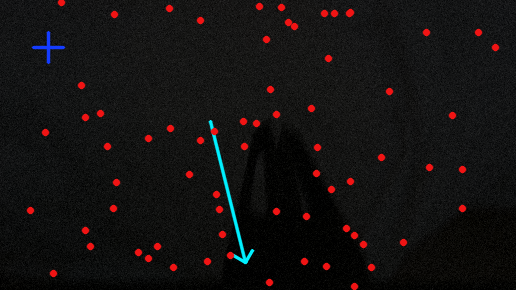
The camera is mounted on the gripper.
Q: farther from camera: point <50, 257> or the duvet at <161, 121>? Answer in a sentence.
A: Comparing the duvet at <161, 121> and point <50, 257>, the more distant object is point <50, 257>.
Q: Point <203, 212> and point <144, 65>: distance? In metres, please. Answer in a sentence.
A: The real-world distance between point <203, 212> and point <144, 65> is approximately 0.203 metres.
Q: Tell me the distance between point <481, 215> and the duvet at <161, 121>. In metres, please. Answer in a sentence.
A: The direct distance between point <481, 215> and the duvet at <161, 121> works out to 0.977 metres.
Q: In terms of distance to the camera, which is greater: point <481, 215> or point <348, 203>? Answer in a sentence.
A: Ranking point <481, 215> and point <348, 203> by depth, the farther comes out as point <481, 215>.
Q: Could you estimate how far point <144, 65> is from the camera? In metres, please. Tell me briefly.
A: The camera's distance to point <144, 65> comes out to 0.320 metres.
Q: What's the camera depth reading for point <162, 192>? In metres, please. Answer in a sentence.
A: From the viewpoint of this photo, point <162, 192> is 0.341 metres away.
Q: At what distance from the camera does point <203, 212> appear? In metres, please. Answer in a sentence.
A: From the viewpoint of this photo, point <203, 212> is 0.353 metres away.
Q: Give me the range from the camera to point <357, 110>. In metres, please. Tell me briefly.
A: From the lens, point <357, 110> is about 0.312 metres away.
